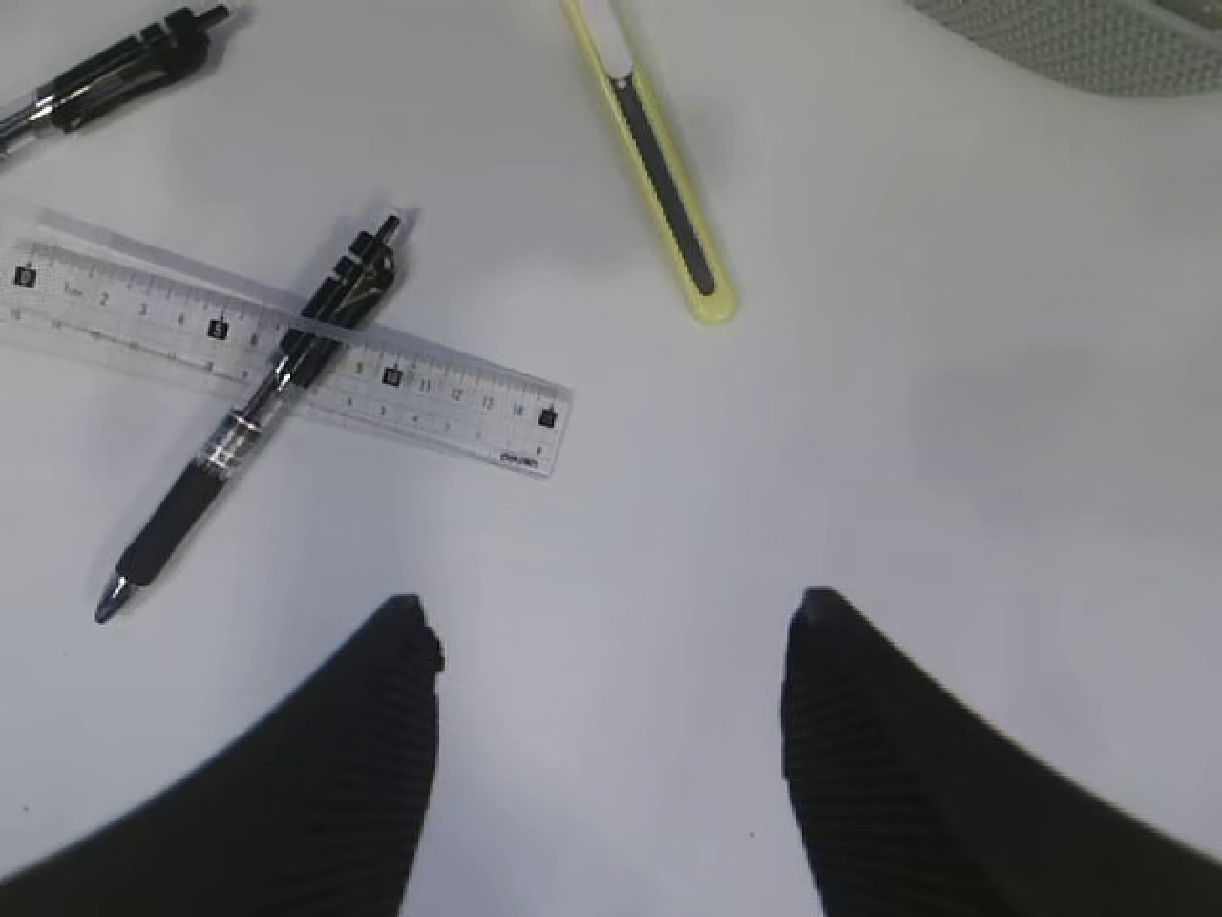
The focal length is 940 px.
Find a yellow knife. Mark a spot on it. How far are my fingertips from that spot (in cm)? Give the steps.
Where the fingertips would meet: at (606, 619), depth ≈ 12.1 cm
Yellow knife: at (659, 172), depth ≈ 29.3 cm
Ahead = object depth - fingertip depth = 29.3 - 12.1 = 17.2 cm
Right of the fingertips ≈ 1.5 cm
Down from the fingertips ≈ -10.4 cm
Total distance = sqrt(ahead^2 + right^2 + down^2) = sqrt(17.2^2 + 1.5^2 + (-10.4)^2) = 20.2 cm
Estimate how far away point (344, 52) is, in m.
0.28
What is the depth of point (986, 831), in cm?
6.9
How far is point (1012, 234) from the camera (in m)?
0.32
